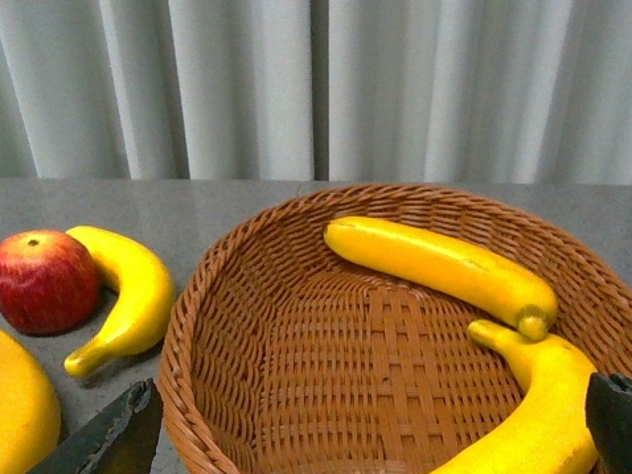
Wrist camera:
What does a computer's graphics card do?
It processes and produces the images that are shown on the screen.
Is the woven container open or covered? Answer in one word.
Open
What's the camera depth reading for the wicker basket at (x=209, y=343), in cm? Leave out the unit.
28.9
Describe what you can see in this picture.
A round brown wicker basket sits on a grey surface with yellow bananas inside it. To its left are a red apple, another banana and part of a rounded yellow object at the edge of the view. A pale curtain hangs in the background, and dark gripper fingers show at the lower left and right.
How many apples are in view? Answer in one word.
One
Depth of pixel (x=611, y=411) from the viewer, in cm? Leave out the unit.
9.1
